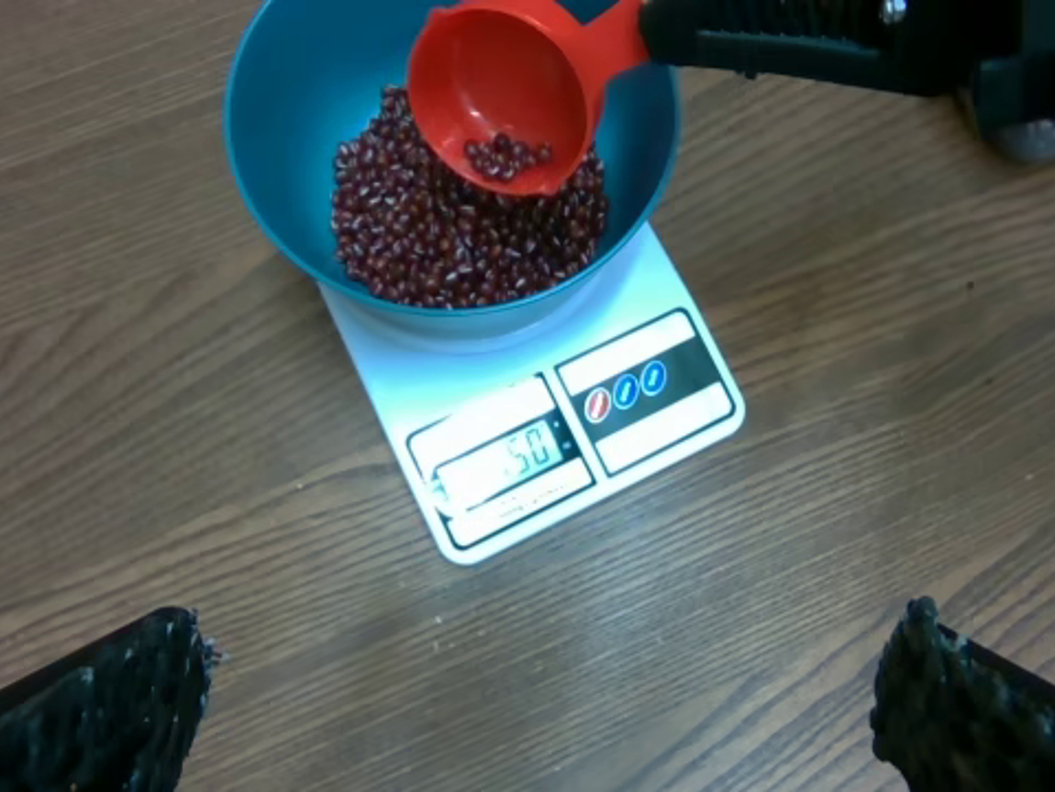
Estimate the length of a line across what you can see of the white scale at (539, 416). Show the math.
Physical span: about 15.2 cm
Edges: (385, 432), (689, 294)
Apparent span = sqrt((689 - 385)^2 + (432 - 294)^2) = 334 px
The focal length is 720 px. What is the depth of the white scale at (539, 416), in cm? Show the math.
Distance from the camera = focal length * physical span / apparent span = 720 * 15.2 / 334 = 32.8 cm
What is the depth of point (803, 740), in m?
0.308
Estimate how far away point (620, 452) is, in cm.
32.0
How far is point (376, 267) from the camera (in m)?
0.298
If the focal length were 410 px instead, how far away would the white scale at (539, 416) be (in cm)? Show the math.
Distance from the camera = focal length * physical span / apparent span = 410 * 15.2 / 334 = 18.7 cm
